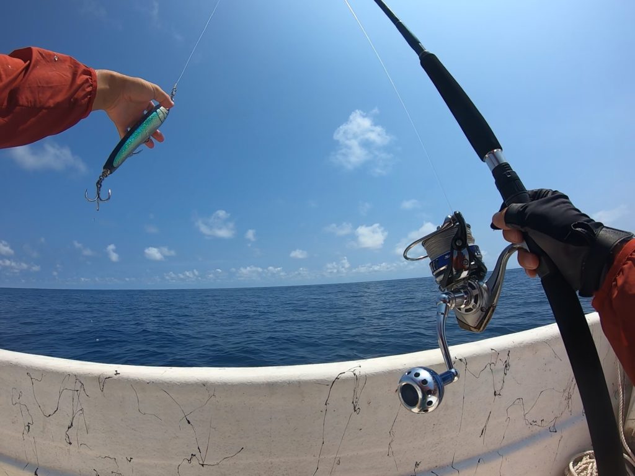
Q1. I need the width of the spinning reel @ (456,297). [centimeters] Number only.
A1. 11.5

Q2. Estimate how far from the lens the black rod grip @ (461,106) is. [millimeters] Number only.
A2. 507

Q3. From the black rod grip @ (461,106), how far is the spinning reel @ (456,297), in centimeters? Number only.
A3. 24.4

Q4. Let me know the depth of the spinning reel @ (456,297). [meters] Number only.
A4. 0.421

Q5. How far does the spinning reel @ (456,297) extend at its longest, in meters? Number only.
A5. 0.207

